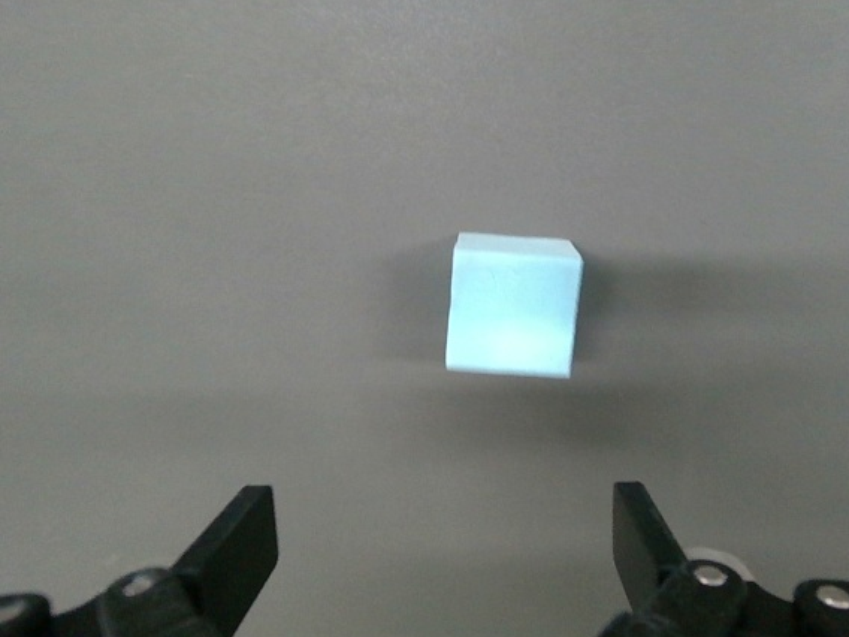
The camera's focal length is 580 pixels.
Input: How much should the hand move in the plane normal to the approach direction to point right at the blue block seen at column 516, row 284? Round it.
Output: right: 2 cm; up: 6 cm
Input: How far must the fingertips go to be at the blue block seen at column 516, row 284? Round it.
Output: approx. 12 cm
